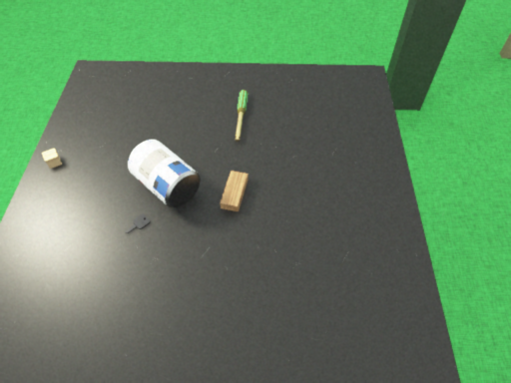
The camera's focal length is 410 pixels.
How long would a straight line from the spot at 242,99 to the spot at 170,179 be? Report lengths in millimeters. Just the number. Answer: 280
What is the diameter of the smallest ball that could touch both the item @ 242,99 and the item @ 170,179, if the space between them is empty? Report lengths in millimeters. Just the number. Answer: 123
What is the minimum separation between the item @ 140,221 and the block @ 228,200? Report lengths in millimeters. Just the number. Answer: 120
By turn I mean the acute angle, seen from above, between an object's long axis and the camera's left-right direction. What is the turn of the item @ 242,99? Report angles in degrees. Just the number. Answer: 86
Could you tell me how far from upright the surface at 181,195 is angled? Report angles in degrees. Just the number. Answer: 0
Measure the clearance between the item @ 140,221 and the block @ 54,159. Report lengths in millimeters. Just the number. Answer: 200
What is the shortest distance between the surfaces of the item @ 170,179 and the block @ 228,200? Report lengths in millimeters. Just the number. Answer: 44
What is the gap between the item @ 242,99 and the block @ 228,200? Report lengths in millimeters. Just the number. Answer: 82
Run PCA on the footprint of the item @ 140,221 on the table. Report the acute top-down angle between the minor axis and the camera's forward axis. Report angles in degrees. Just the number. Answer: 43
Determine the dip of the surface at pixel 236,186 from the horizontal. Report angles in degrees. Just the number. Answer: 0
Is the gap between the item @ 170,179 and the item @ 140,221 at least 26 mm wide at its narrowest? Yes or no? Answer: yes
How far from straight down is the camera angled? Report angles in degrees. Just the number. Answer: 36
